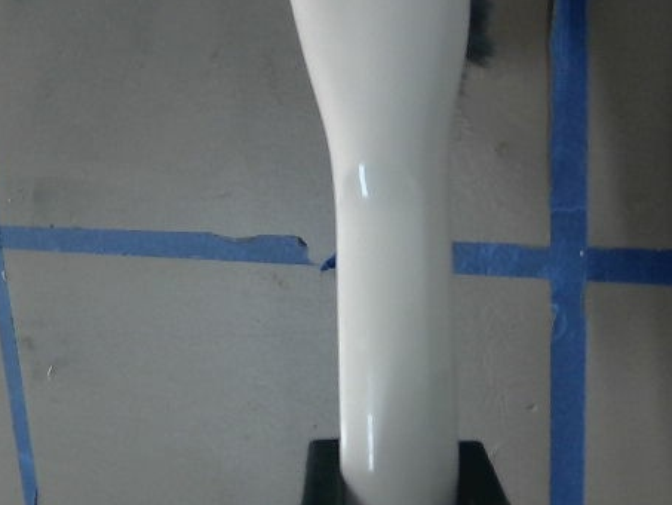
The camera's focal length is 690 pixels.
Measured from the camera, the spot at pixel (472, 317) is 21 centimetres away.
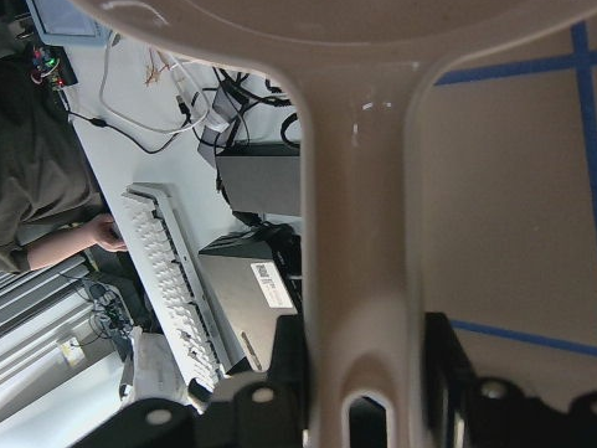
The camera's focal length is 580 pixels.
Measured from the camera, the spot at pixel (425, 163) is 54 centimetres away.
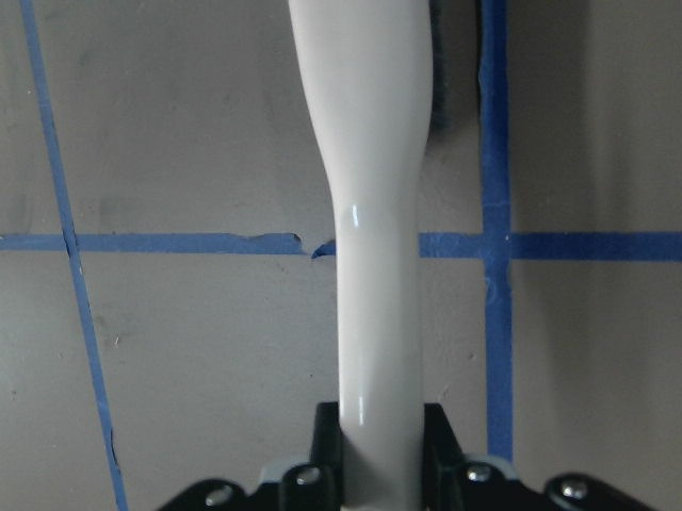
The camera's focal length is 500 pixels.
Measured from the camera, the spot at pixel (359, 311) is 13 centimetres away.
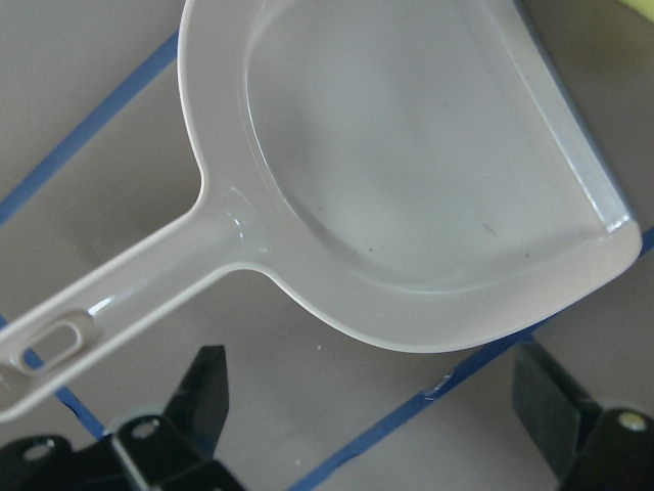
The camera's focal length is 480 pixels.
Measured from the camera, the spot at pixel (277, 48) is 25 centimetres away.
